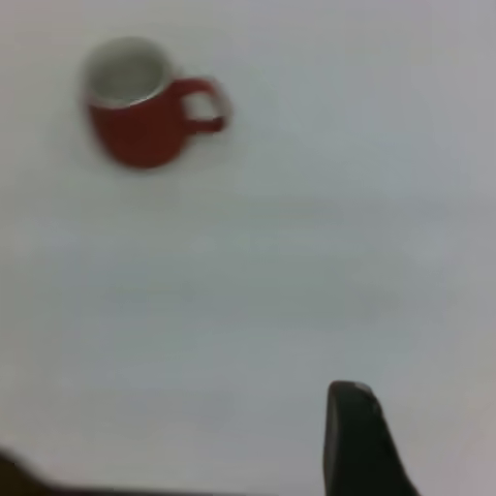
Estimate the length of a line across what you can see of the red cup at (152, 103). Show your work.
True size ≈ 11.0 cm
Opposite edges: (114, 40), (181, 151)
Apparent size = √((181 - 114)² + (151 - 40)²) = 130 px
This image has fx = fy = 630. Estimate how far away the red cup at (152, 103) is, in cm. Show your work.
Distance = focal length · true size / apparent size = 630 · 11.0 / 130 = 53.3 cm
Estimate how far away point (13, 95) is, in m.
0.629
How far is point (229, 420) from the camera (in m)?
0.464
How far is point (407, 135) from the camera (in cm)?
56.6
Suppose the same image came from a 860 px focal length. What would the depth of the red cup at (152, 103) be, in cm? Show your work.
Distance = focal length · true size / apparent size = 860 · 11.0 / 130 = 72.8 cm
